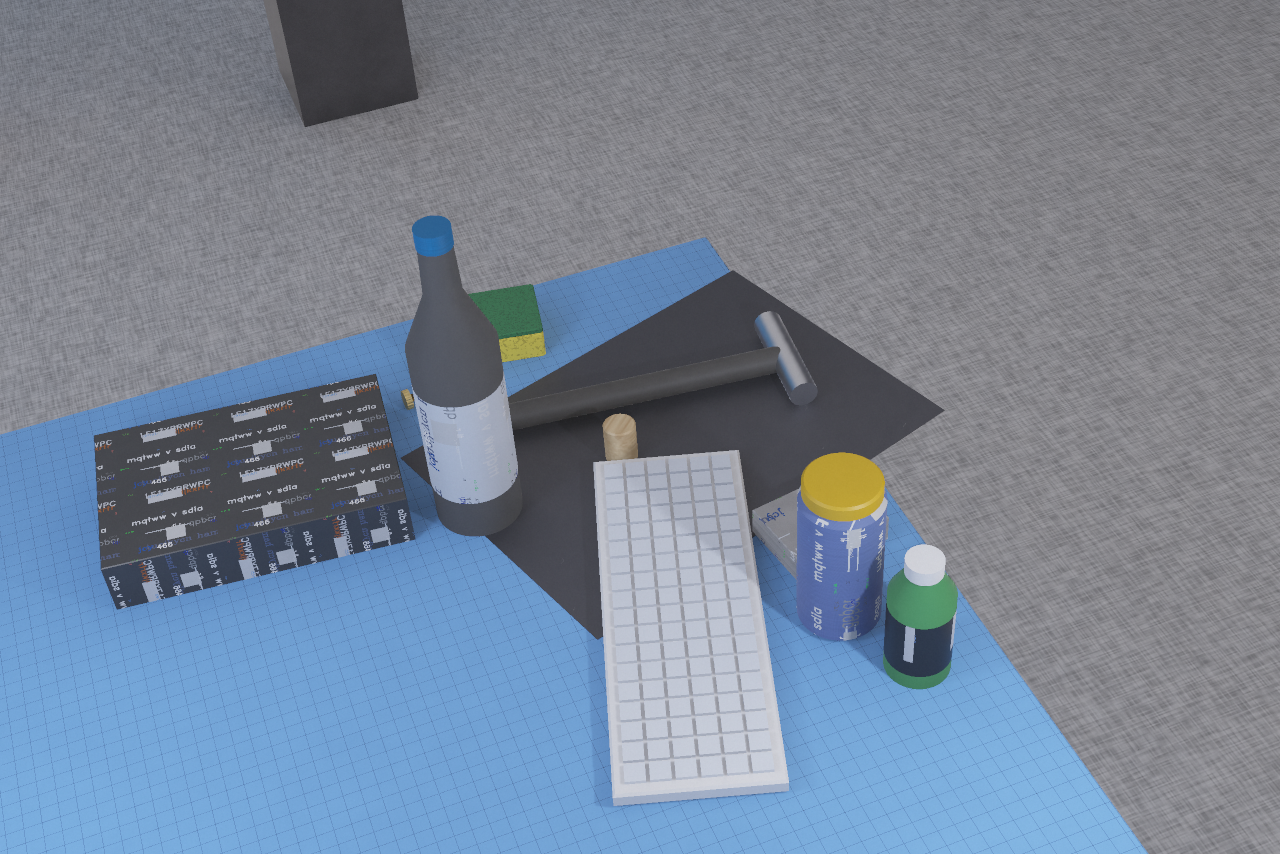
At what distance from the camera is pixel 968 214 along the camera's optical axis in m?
2.96

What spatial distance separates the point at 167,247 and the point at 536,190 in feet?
2.18

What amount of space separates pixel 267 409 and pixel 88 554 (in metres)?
0.20

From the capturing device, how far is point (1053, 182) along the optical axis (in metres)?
3.02

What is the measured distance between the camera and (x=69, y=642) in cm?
140.9

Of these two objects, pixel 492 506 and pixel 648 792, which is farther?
pixel 492 506

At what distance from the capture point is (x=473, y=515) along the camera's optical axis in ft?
4.77

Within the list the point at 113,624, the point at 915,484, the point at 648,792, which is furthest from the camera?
the point at 915,484

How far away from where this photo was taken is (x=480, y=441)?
1399 millimetres

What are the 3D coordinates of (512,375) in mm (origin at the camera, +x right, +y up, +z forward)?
(-122, 49, 1626)

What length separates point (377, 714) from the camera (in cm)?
133.4

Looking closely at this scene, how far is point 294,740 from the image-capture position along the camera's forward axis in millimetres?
1320

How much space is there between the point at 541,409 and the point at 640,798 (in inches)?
16.85

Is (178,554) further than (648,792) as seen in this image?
Yes

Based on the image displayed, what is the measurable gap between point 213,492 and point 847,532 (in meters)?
0.55

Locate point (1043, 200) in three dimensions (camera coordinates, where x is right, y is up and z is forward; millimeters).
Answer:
(707, 397, 2979)

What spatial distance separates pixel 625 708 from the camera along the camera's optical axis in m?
1.30
